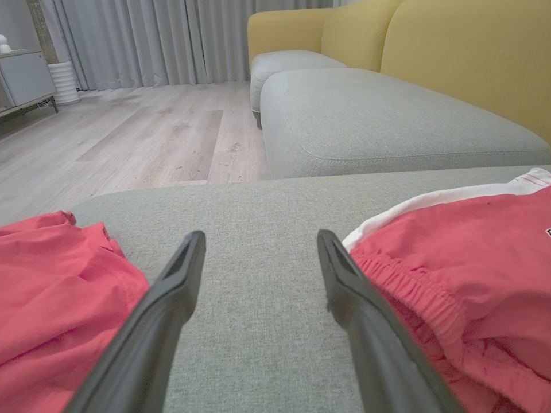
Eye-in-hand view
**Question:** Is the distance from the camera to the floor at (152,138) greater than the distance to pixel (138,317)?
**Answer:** Yes.

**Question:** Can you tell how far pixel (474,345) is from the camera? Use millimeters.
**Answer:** 137 millimeters.

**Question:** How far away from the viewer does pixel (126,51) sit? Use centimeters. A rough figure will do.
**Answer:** 311 centimeters.

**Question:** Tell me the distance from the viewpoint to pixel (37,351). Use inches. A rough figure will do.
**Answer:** 5 inches.

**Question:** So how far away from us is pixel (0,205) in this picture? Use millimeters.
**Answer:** 1053 millimeters.

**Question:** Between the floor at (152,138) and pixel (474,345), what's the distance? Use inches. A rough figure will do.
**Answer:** 72 inches.

